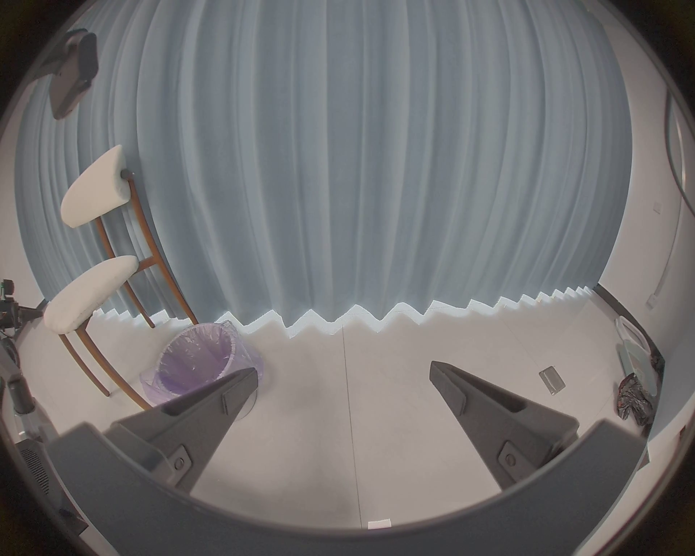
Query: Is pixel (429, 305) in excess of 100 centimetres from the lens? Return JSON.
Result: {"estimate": false}
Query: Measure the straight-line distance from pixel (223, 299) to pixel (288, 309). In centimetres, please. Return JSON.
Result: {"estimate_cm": 33.8}
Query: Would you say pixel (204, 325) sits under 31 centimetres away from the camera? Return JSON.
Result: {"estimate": false}
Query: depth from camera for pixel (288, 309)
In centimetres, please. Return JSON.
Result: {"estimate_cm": 69.4}
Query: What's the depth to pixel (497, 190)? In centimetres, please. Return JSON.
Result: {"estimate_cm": 49.2}
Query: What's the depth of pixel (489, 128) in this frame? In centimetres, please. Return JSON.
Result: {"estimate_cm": 37.9}
